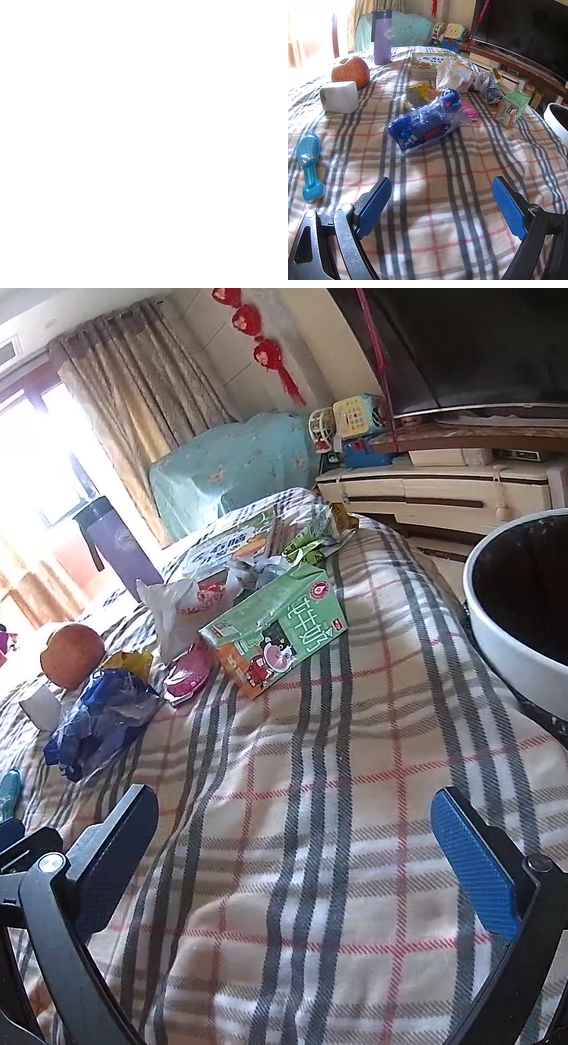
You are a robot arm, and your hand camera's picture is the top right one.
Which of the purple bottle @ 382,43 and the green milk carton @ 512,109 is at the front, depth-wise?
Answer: green milk carton
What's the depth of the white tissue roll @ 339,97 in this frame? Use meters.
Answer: 0.189
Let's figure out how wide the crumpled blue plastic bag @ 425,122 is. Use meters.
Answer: 0.042
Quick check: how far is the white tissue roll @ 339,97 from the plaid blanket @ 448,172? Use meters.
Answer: 0.201
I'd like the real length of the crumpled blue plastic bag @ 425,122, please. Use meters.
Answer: 0.091
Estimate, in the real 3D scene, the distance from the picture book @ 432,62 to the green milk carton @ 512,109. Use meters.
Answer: 0.272
